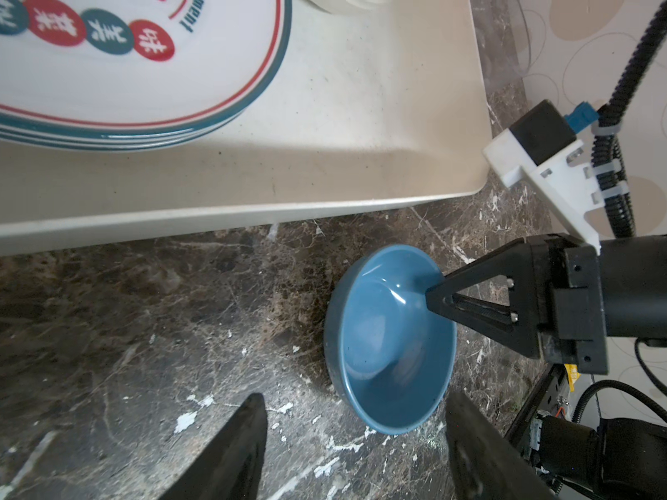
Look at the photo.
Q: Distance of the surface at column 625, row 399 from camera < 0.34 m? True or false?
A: False
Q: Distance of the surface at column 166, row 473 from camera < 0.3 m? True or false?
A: True
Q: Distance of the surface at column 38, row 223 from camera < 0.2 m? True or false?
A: True
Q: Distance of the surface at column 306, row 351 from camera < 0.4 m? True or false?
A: True
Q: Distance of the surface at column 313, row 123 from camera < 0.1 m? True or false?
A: False
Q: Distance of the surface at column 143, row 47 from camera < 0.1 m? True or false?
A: False
